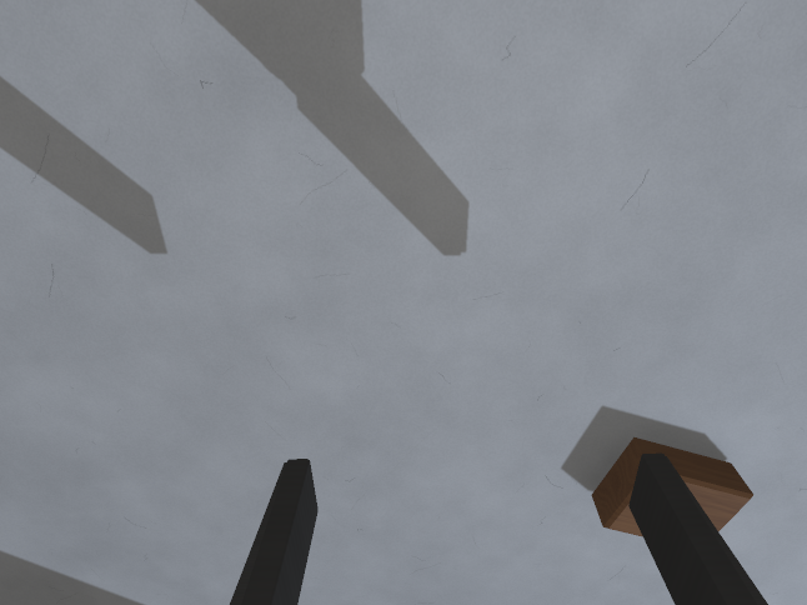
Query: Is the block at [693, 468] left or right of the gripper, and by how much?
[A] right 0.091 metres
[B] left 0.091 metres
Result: A
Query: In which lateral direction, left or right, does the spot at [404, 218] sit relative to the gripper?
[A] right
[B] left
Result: B
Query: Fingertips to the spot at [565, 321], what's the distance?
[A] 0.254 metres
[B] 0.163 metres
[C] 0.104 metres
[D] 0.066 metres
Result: D
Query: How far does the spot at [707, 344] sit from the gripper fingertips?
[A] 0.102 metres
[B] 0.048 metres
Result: A
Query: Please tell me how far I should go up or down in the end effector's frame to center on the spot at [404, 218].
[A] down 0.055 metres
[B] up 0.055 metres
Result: B
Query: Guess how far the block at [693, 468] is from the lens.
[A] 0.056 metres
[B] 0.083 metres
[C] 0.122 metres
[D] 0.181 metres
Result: D
